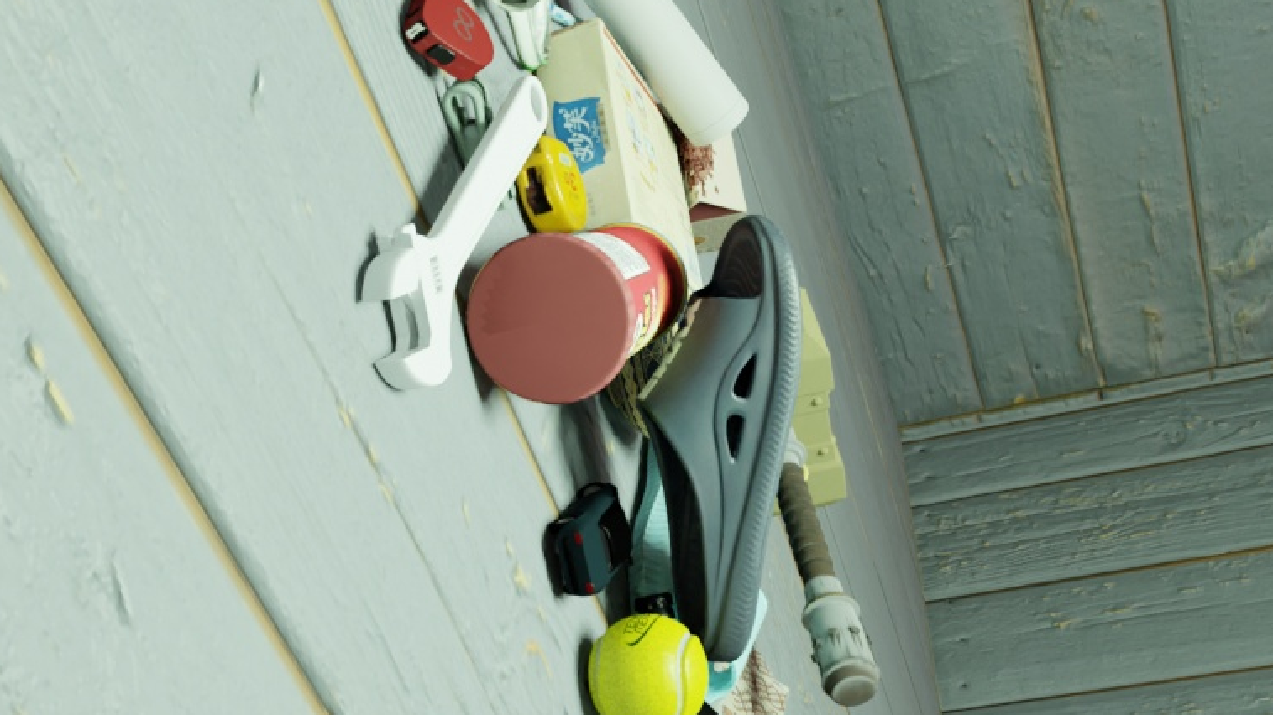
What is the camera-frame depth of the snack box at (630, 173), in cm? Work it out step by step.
Edges: (589, 19), (689, 295)
True size across the line of sight ≈ 20.9 cm
Size in pixels = √((689 − 589)² + (295 − 19)²) = 294 px
Focal length ≈ 1540 px
Depth = focal length × true size ÷ size in pixels = 1540 × 20.9 ÷ 294 = 109.5 cm
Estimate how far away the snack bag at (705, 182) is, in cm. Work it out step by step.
Edges: (671, 115), (706, 267)
True size across the line of sight ≈ 13.0 cm
Size in pixels = √((706 − 671)² + (267 − 115)²) = 156 px
Depth = focal length × true size ÷ size in pixels = 1540 × 13.0 ÷ 156 = 128.3 cm
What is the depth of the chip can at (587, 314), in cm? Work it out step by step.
Edges: (464, 306), (681, 306)
True size across the line of sight ≈ 12.2 cm
Size in pixels = 681 − 464 = 217 px
Depth = focal length × true size ÷ size in pixels = 1540 × 12.2 ÷ 217 = 86.6 cm
